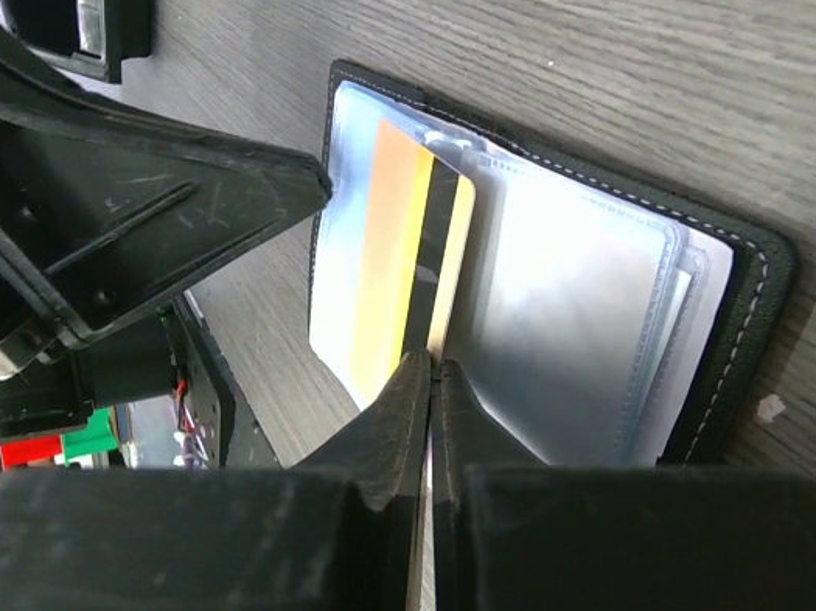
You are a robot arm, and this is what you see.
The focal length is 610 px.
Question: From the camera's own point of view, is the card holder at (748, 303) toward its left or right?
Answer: right

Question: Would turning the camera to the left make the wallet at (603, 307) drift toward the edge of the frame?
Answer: yes

